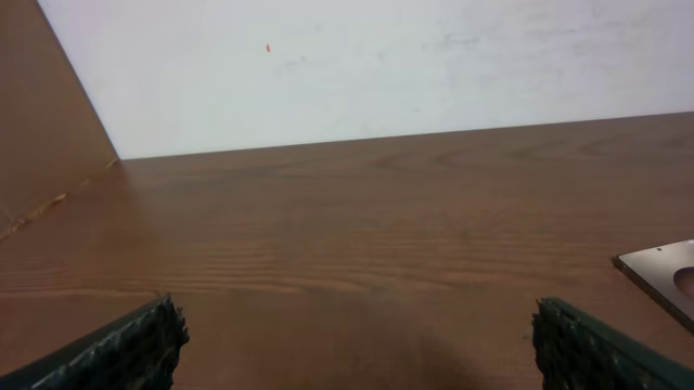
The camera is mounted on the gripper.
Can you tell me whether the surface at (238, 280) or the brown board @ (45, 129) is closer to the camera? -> surface at (238, 280)
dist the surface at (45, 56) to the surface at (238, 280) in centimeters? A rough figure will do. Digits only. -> 53
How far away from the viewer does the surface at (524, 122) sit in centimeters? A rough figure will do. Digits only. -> 58
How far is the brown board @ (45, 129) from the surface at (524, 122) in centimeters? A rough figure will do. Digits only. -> 77
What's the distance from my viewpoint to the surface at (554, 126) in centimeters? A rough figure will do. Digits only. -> 56
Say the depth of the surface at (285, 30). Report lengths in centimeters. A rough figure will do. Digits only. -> 54
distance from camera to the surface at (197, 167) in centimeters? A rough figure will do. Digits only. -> 61
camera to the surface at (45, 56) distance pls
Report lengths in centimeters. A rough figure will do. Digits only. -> 56
